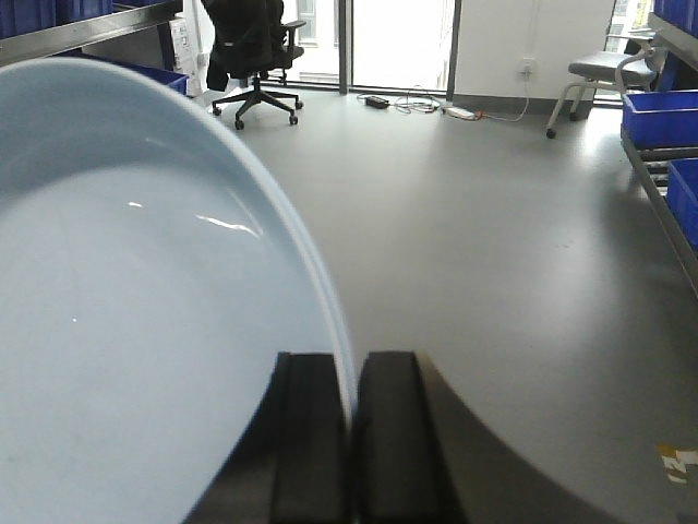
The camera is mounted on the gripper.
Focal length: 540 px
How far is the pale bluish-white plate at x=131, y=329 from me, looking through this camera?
Approximately 16 centimeters

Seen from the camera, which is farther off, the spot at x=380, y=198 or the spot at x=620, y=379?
The spot at x=380, y=198

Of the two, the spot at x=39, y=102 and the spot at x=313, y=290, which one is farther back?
The spot at x=39, y=102

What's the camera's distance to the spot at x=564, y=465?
Approximately 128 centimeters

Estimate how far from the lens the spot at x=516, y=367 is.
Approximately 158 centimeters

